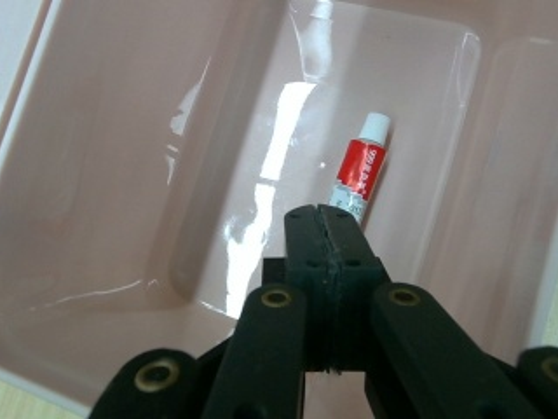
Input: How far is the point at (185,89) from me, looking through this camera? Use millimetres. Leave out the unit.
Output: 214
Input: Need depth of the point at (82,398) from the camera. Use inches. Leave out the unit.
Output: 4.4
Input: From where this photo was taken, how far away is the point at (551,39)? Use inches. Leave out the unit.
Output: 4.9
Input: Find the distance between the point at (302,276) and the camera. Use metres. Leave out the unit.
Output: 0.082
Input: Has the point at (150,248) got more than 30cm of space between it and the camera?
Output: No.
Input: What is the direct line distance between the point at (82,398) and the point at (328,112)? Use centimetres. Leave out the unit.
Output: 18.6
